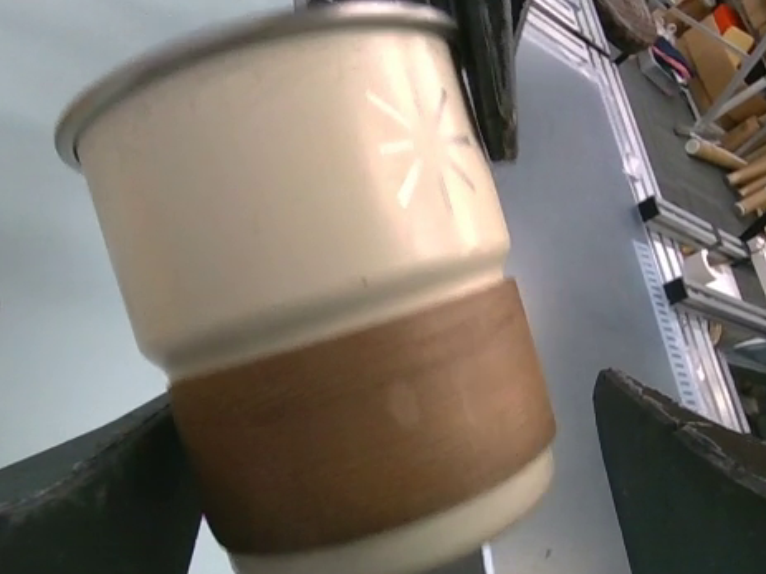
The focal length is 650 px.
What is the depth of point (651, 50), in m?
4.068
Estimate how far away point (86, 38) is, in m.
0.413
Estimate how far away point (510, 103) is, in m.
0.117
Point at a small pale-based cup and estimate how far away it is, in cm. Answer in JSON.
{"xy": [287, 171], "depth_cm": 9.1}
